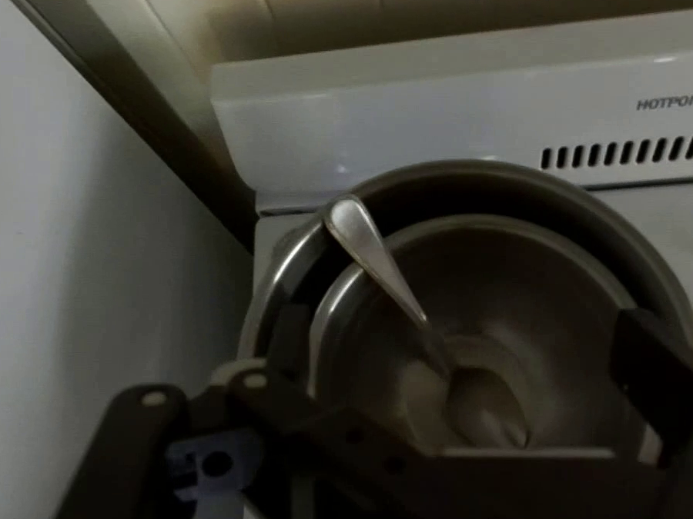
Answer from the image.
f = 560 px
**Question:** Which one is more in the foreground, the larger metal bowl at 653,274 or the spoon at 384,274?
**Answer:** the larger metal bowl

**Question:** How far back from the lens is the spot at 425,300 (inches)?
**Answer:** around 13.0 in

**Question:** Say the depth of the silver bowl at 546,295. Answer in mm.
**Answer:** around 316 mm

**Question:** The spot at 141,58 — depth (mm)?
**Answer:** around 449 mm

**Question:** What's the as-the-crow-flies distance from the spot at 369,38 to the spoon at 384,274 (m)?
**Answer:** around 0.211 m

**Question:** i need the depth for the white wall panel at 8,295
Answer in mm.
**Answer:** around 311 mm

